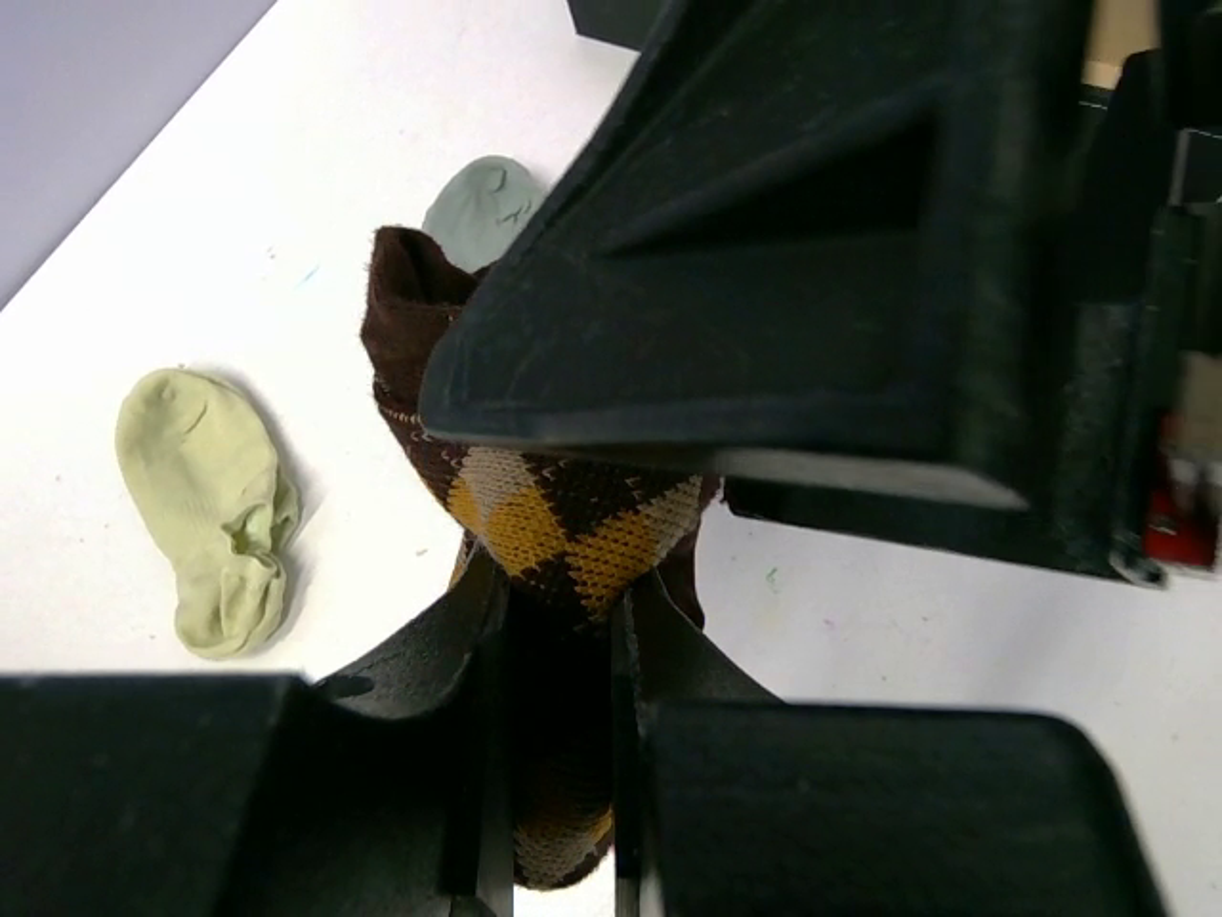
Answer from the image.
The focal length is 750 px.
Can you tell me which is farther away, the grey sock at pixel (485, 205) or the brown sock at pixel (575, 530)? the grey sock
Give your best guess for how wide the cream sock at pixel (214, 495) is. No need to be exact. approx. 7 cm
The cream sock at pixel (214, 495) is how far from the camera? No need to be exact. approx. 38 cm
